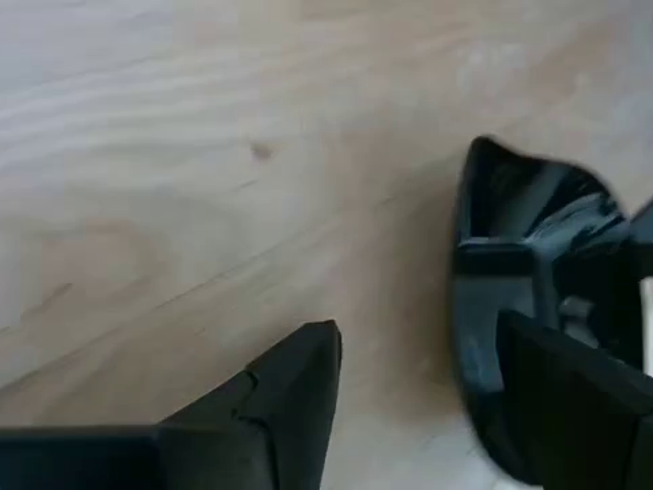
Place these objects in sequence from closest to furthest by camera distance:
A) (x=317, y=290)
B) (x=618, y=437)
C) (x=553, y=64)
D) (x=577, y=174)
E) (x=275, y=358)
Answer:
(x=618, y=437) → (x=275, y=358) → (x=317, y=290) → (x=577, y=174) → (x=553, y=64)

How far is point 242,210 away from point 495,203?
7.1cm

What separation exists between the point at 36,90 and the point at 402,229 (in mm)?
86

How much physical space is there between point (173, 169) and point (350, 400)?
7.0 centimetres

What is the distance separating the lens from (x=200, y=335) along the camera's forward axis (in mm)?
96

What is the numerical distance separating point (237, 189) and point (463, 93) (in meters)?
0.080

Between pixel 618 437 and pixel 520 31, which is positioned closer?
pixel 618 437

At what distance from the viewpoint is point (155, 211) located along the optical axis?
93 millimetres

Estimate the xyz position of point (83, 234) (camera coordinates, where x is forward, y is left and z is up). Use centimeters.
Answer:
(9.0, 4.7, 0.2)

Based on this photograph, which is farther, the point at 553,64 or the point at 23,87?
the point at 553,64

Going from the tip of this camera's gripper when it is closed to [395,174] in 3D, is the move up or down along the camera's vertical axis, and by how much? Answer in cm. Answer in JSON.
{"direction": "up", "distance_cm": 4.0}

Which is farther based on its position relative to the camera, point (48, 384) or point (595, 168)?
point (595, 168)

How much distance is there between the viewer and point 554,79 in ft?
0.516

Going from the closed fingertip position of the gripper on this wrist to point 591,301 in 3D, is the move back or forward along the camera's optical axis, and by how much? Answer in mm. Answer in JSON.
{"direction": "forward", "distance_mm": 30}

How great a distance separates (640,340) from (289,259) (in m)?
0.129

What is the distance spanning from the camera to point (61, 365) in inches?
3.35

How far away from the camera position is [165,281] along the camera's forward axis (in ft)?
0.307

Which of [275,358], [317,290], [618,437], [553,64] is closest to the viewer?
[618,437]

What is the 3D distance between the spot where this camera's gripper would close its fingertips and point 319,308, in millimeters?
24

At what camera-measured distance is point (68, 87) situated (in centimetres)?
8.9

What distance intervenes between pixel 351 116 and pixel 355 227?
3.0 cm

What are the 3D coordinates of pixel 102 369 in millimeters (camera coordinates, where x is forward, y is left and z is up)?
(90, 43, -24)

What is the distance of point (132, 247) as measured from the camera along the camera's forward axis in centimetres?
9.3

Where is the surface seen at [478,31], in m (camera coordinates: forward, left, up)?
(0.142, -0.050, 0.071)

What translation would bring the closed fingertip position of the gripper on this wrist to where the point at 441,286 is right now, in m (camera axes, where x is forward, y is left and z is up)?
(0.021, -0.013, 0.008)

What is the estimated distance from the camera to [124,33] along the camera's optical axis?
0.094m

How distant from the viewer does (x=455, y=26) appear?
137 mm
